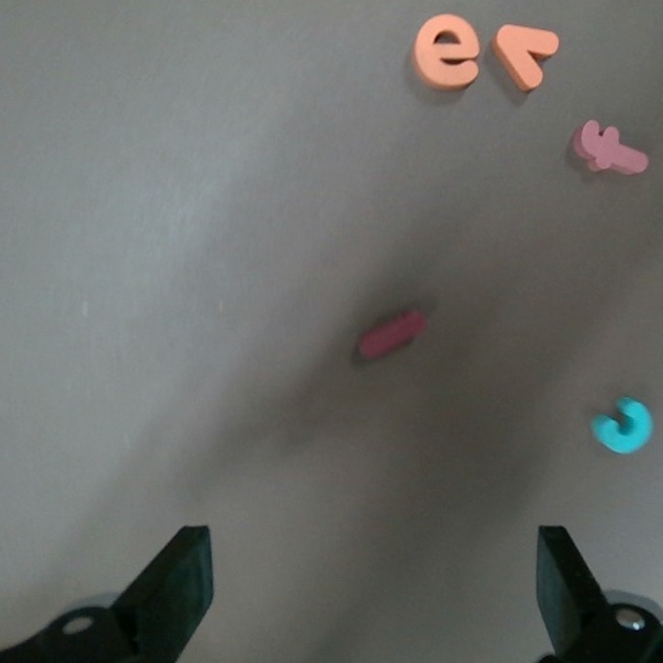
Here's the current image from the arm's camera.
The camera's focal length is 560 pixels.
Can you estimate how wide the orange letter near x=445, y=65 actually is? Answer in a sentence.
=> In reality, the orange letter near x=445, y=65 is 1.0 inches wide.
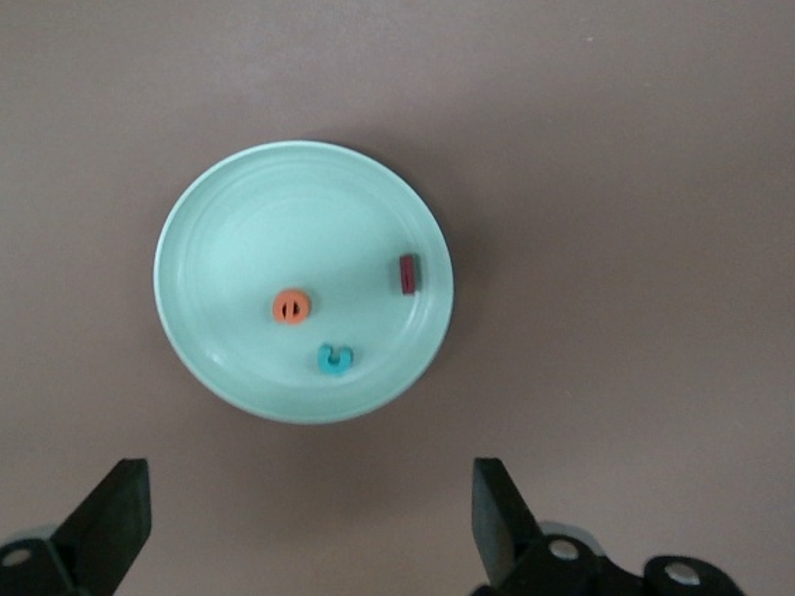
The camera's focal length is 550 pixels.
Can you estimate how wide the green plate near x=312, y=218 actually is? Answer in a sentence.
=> In reality, the green plate near x=312, y=218 is 7.7 inches wide.
